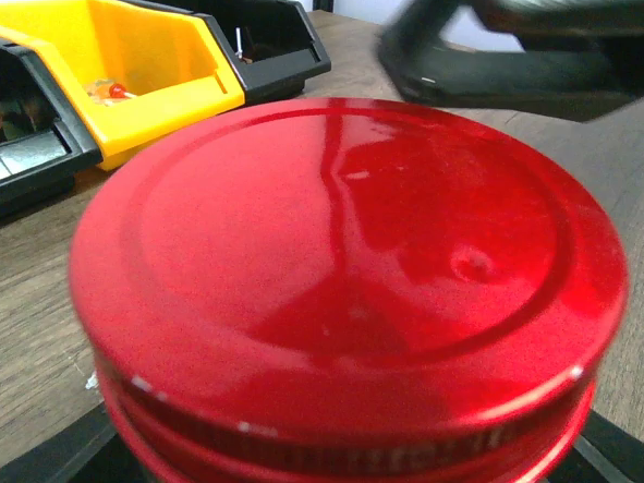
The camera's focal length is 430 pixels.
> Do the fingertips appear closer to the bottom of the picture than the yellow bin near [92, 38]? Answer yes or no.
yes
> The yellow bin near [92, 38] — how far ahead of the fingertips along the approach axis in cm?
35.4
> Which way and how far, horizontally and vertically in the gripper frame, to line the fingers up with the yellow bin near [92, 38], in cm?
22.5 to the left, then 6.4 up
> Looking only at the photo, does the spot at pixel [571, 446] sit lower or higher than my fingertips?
lower
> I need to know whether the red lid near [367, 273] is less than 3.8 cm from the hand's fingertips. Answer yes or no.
no
